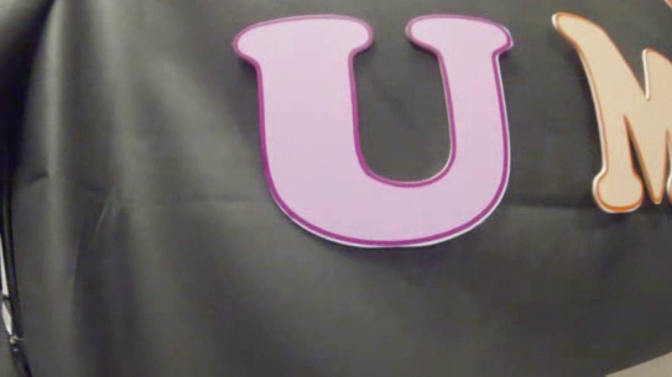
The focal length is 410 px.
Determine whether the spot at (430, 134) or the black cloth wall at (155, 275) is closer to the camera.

That's the black cloth wall at (155, 275).

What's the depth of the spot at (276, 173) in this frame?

I'd estimate 37.4 centimetres.

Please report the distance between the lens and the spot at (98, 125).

The camera is 35.8 centimetres from the spot at (98, 125).

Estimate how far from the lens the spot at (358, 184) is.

About 37.7 centimetres.

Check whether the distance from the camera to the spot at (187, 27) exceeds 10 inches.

yes

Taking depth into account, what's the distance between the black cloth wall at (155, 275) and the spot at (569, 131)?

I'd say 47.7 centimetres.

